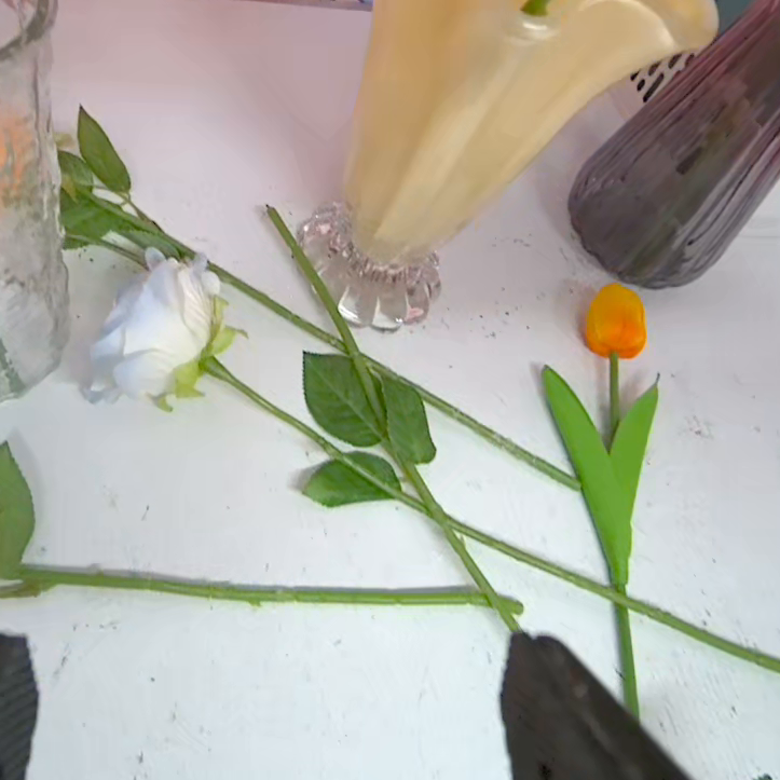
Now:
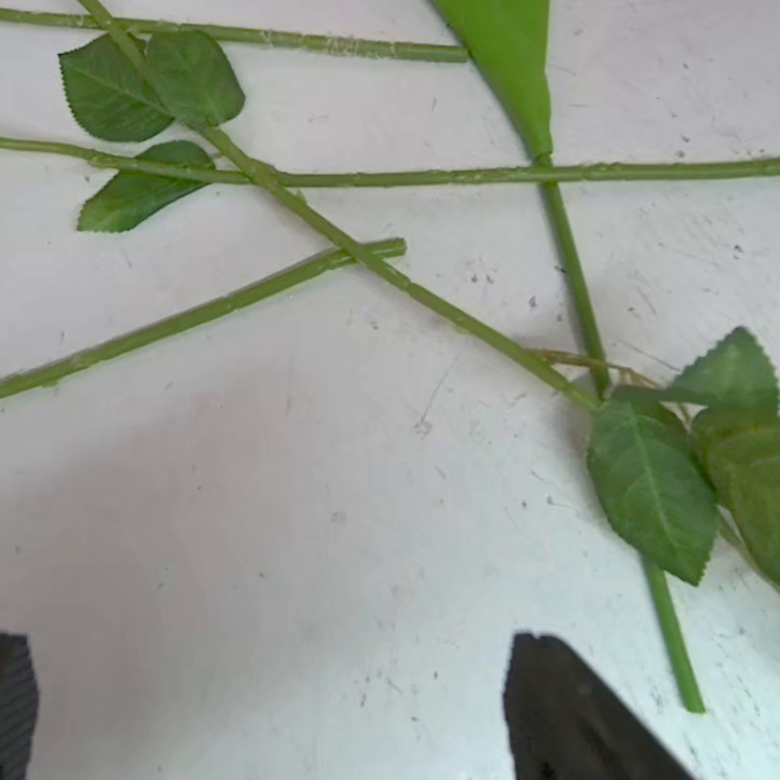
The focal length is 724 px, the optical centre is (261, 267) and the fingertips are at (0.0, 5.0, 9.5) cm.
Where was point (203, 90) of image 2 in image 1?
[412, 433]
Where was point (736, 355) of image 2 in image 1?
out of view
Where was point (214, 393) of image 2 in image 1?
[369, 662]
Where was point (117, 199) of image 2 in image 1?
[331, 481]
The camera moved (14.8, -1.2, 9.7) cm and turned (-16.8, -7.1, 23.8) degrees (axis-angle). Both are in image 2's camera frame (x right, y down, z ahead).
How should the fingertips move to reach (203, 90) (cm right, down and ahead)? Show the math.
Same point in image 1: (412, 433)
Lens distortion: small
With the camera's turn undone = (412, 433) rotated by (16.8, 7.1, -23.8) degrees = (517, 130)
Shift in x = 517 - 203 = 314 px
Pixels from centre = 517 - 261 = 256 px
Depth = (focal length * move right - pixels from centre * move ahead) / shift = (724 * 14.8 - 256 * 9.7) / 314 = (10715.2 - 2483.2) / 314 = 8232 / 314 = 26.2 cm
Right of the camera ~ -2.1 cm
Down from the camera ~ -6.0 cm
From the fingertips = (right, down, depth) - fingertips = (-2.1, -6.0, 26.2) - (0.0, 5.0, 9.5) = (-2.1, -11.0, 16.7) cm
Between the fingers? no
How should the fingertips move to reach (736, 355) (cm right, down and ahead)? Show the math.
Same point in image 1: out of view, so can't triangulate
Depth by eye ~ 17.2 cm
Right of the camera = (x - centre x) * depth / focal length = (736 - 261) * 17.2 / 724 = 11.3 cm
Down from the camera = (y - centre y) * depth / focal length = (355 - 267) * 17.2 / 724 = 2.1 cm
From the fingertips = (right, down, depth) - fingertips = (11.3, 2.1, 17.2) - (0.0, 5.0, 9.5) = (11.3, -2.9, 7.7) cm
Between the fingers? no
